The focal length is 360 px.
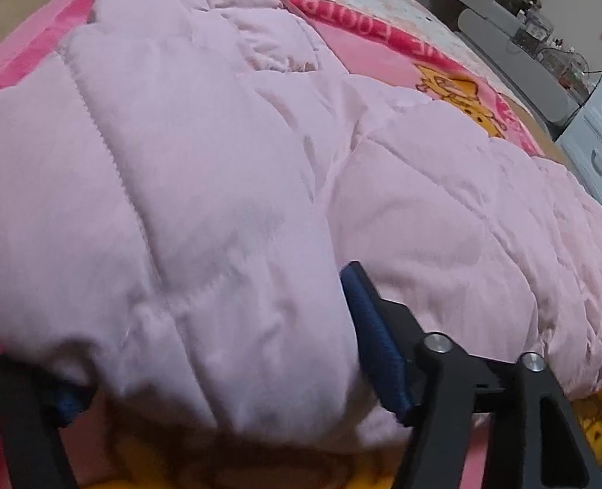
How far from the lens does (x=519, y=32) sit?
1804mm

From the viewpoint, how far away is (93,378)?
0.220ft

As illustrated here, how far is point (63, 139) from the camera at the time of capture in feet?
0.25

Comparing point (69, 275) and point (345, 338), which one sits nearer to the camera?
point (69, 275)

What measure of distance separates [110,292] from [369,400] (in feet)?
0.25

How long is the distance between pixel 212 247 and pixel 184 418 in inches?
1.79

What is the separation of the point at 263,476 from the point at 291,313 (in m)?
0.12

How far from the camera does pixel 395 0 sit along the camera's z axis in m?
1.21

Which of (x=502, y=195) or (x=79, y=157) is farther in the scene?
(x=502, y=195)

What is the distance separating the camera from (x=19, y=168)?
0.231 feet

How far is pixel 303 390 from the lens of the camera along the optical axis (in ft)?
0.28

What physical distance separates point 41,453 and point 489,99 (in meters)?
0.87

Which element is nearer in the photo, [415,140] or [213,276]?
[213,276]

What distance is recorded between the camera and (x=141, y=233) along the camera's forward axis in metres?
0.07

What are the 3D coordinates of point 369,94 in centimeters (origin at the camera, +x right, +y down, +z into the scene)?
(4.2, -8.4, 19.4)

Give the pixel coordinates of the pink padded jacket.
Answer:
(233, 172)

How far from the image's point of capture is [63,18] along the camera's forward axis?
322mm

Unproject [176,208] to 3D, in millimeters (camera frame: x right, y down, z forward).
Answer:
(-27, -8, 76)
